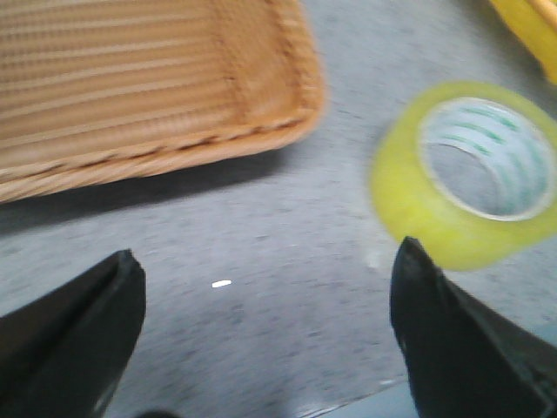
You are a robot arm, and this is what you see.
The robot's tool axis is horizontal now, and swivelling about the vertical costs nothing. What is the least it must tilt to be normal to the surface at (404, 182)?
Around 25 degrees

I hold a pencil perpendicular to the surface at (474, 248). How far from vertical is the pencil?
Around 77 degrees

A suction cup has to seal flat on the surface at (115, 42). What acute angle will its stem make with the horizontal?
Around 89 degrees

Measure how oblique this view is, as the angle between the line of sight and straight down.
Around 25 degrees

